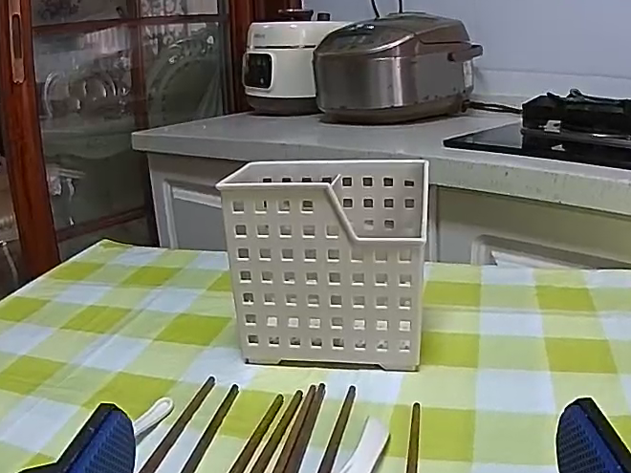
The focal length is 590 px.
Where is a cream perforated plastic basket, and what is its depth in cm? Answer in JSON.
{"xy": [330, 265], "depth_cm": 41.9}
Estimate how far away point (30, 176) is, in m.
1.19
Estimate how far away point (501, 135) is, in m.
0.89
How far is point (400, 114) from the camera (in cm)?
109.0
